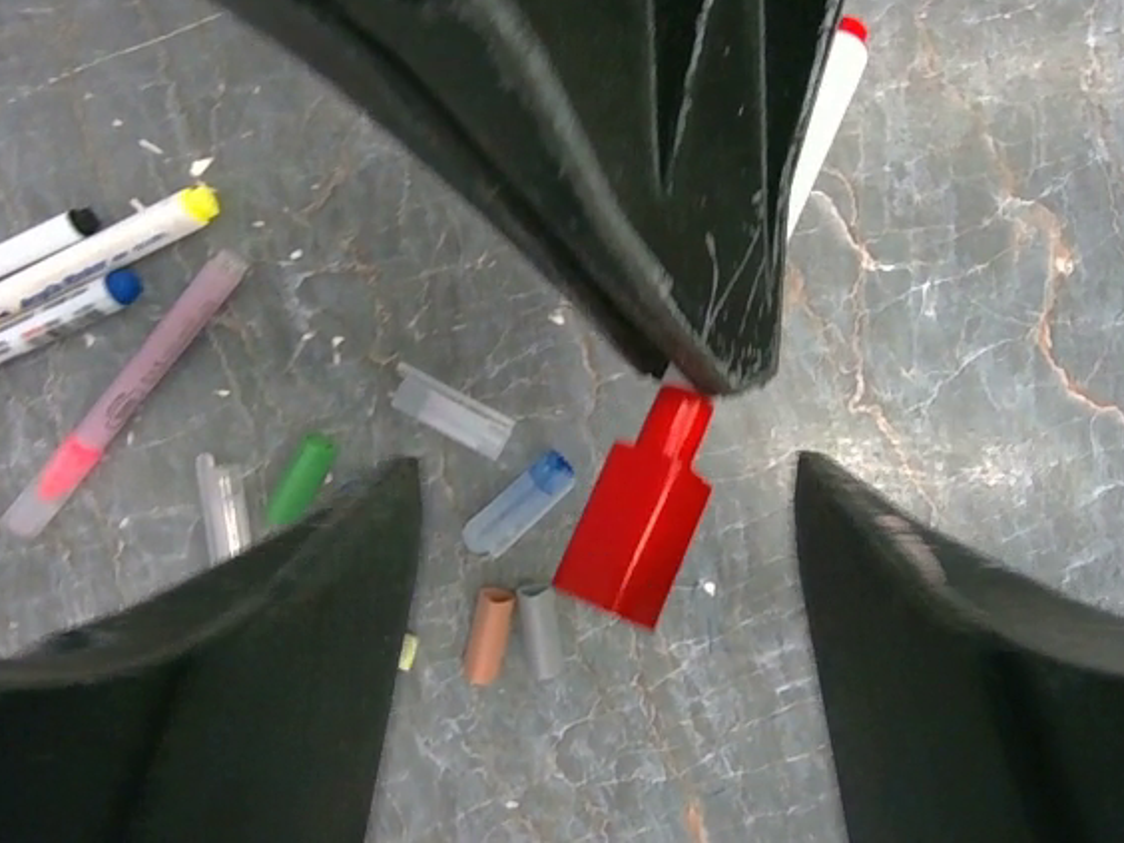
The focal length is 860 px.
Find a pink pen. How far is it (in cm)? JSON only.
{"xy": [72, 463], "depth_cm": 28.3}
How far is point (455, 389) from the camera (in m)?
0.284
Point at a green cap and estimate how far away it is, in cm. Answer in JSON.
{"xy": [307, 473], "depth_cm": 28.2}
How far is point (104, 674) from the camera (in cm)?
6.2
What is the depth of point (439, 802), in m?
0.306
